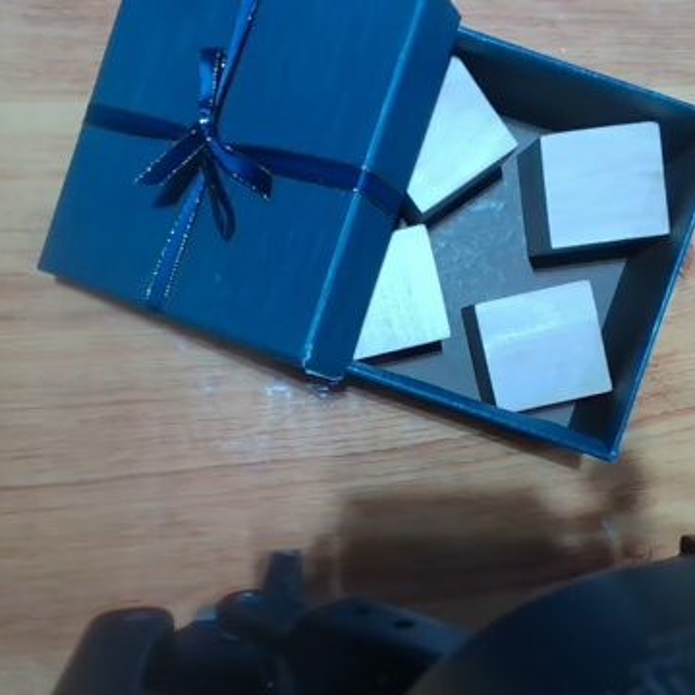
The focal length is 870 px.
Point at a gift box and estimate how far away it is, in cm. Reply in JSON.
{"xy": [232, 201], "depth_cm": 35.2}
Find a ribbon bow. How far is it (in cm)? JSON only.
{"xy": [201, 157], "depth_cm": 35.4}
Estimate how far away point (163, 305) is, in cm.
36.3
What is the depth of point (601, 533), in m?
0.429
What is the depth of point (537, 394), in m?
0.373
